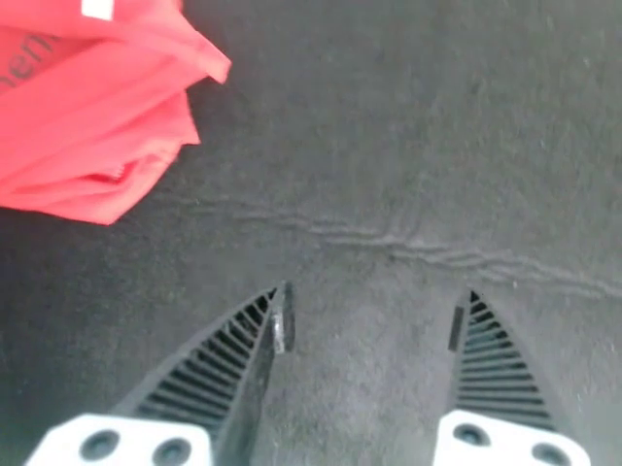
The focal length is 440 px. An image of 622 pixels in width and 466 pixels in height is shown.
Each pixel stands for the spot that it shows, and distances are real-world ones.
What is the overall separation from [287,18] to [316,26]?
0.063ft

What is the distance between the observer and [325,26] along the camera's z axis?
28.5 centimetres

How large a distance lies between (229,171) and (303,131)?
0.05 m

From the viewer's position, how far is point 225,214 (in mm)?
277

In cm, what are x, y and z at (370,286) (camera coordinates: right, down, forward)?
(4.2, 3.9, 28.5)

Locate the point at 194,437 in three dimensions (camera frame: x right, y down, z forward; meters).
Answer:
(-0.019, 0.035, 0.074)

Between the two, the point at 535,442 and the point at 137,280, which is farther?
the point at 137,280

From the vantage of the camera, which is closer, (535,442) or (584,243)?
(535,442)

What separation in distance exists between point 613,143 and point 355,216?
0.19 meters

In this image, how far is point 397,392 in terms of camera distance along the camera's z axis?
0.29m

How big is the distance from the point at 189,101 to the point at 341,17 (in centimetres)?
11.2

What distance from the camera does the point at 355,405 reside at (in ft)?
0.93

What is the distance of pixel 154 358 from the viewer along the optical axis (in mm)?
272

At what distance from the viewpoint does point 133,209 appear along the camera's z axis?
27.1cm

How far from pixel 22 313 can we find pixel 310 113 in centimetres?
21.4

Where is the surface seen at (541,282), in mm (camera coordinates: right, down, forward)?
(159, 37, 298)

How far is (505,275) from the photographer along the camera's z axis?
0.30 meters

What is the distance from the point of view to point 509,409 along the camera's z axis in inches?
3.34

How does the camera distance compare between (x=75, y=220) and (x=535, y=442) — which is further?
(x=75, y=220)

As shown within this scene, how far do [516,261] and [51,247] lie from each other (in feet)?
0.97

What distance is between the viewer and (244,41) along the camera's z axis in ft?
0.92
